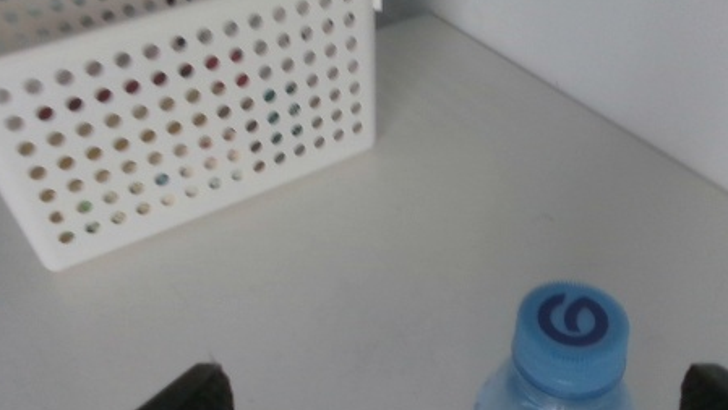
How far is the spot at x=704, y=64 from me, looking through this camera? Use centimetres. The camera is separated from the spot at x=704, y=64 by 48.1 centimetres.
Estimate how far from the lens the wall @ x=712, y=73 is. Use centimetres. The camera sees the wall @ x=712, y=73 at a depth of 47.8 centimetres.
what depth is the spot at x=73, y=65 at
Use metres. Measured from the camera, the spot at x=73, y=65 is 0.380 metres away.
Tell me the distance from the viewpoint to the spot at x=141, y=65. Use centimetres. Relative to the camera, the spot at x=141, y=65 sits at a depth of 40.3 centimetres.
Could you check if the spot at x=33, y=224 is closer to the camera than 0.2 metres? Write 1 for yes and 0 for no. 0
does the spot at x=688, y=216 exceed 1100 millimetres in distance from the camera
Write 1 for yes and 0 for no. 0
